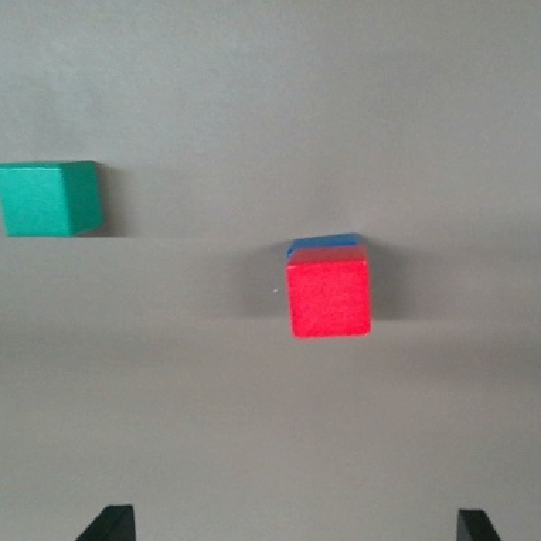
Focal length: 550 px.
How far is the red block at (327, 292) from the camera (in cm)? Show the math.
Actual span ≈ 5.1 cm
Endpoints: (287, 294), (369, 290)
Span in the image = √((369 - 287)² + (294 - 290)²) = 82 px
Distance from the camera = focal length · actual span / span in the image = 550 · 5.1 / 82 = 34.2 cm
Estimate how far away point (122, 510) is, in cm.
14.3
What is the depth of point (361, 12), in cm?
37.2
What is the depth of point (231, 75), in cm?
38.6
